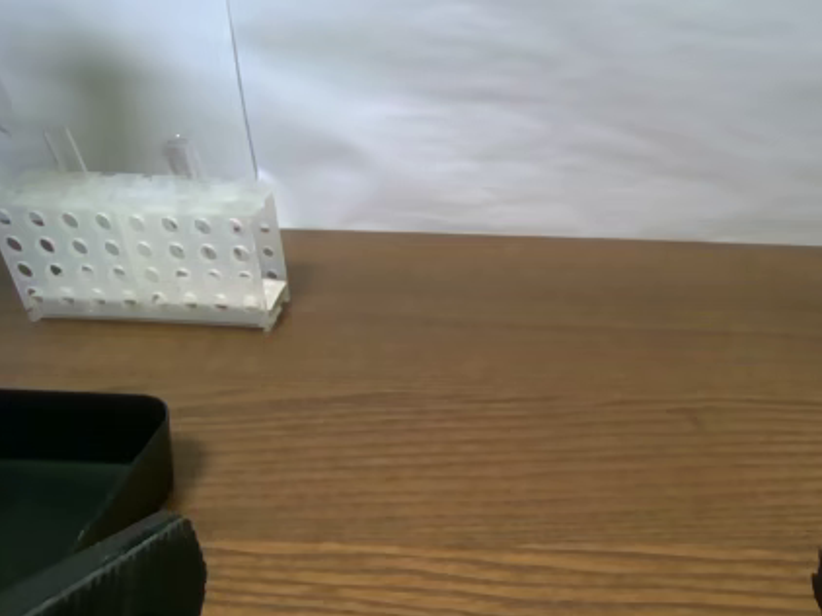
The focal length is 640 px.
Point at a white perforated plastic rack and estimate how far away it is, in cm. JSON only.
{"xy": [127, 246], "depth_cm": 42.9}
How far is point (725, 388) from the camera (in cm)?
42.5
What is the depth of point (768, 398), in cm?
41.9
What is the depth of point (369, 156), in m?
0.583
